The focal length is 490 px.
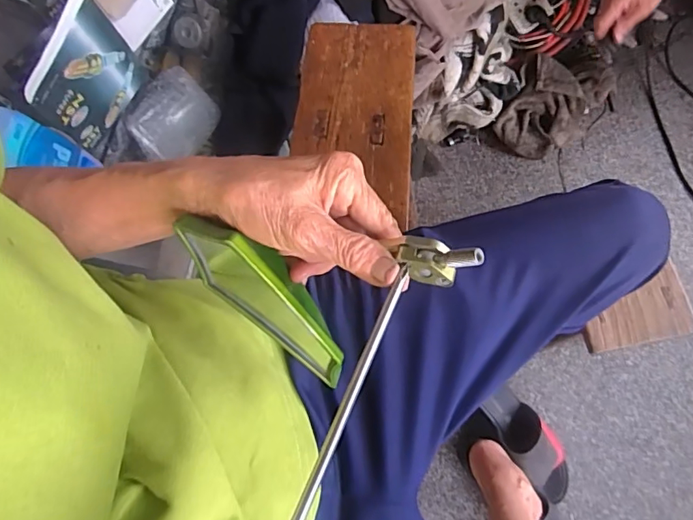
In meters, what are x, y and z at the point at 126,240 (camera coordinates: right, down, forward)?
(-0.148, -0.015, 0.342)

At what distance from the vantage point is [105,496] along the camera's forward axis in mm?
279

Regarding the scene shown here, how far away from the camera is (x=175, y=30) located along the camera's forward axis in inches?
32.81

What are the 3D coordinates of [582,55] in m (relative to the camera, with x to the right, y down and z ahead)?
(0.511, -0.443, 1.002)

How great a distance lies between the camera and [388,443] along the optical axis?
424mm

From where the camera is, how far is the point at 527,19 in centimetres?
94.9

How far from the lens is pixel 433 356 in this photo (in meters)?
0.421

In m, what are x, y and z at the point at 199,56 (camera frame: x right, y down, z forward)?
(-0.268, -0.375, 0.876)

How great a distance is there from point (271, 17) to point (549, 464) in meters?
0.864

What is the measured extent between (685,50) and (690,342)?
64.7cm

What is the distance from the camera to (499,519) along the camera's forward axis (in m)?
0.700

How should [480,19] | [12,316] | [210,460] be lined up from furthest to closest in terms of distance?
[480,19] > [210,460] > [12,316]

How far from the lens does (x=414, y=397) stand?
0.424 metres

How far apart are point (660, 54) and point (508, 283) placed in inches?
38.49

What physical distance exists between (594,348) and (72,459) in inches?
27.25

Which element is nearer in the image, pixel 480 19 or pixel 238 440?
pixel 238 440

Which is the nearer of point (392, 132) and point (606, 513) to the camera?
point (392, 132)

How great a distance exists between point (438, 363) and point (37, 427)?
0.280m

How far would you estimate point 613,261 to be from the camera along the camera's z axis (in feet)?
1.285

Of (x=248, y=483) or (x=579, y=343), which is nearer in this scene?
(x=248, y=483)

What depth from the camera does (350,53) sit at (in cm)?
61.6

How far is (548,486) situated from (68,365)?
78.6 cm

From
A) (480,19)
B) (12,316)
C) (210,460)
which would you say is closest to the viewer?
(12,316)
